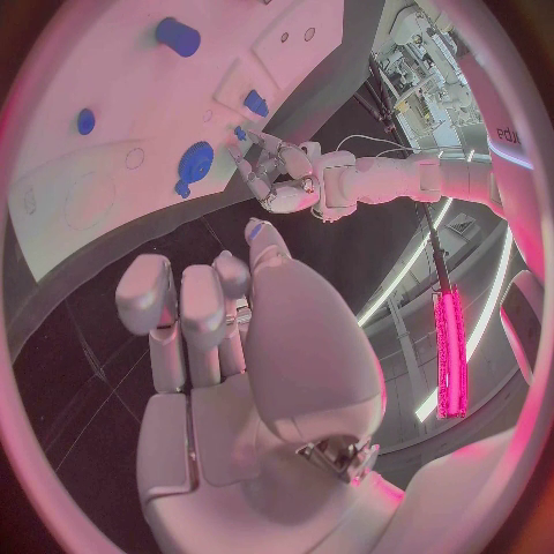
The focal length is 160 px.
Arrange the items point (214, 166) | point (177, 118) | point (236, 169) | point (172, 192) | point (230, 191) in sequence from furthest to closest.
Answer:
point (230, 191)
point (236, 169)
point (214, 166)
point (172, 192)
point (177, 118)

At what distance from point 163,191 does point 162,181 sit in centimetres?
1.9

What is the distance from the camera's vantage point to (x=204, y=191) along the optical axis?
0.303m

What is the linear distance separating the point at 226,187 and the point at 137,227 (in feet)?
0.820

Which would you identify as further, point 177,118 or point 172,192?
point 172,192

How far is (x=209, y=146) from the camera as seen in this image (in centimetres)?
19.6

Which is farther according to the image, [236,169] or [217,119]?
[236,169]

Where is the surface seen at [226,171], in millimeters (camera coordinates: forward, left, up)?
(316, 102, 192)

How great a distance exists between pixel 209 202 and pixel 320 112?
1.461 feet

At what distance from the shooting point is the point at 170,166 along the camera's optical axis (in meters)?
0.169

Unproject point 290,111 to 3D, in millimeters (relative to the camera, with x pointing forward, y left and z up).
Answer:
(290, -45, 316)

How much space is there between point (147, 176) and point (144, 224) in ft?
0.294

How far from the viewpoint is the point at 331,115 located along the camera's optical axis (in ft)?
1.701

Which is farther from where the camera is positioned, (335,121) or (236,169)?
(335,121)

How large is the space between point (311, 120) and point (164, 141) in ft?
1.609

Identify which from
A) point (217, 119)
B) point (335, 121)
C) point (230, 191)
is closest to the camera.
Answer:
point (217, 119)

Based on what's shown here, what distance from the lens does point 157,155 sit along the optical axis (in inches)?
5.37

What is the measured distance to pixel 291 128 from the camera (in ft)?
1.242

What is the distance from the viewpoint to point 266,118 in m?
0.253

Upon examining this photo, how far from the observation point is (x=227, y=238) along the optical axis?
0.961 metres

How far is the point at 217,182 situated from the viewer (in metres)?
0.323

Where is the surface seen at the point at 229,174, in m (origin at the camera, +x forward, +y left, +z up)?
(0.337, 0.102, 0.196)

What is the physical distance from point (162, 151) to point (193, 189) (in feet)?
0.418
